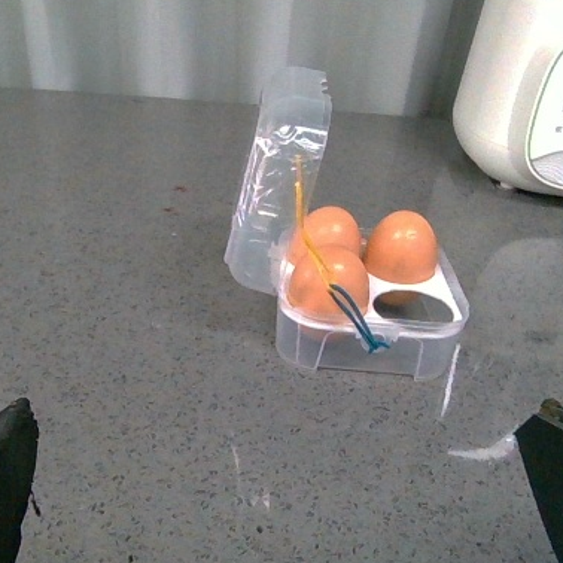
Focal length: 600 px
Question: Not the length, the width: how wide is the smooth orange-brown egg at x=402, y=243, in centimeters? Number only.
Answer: 4.0

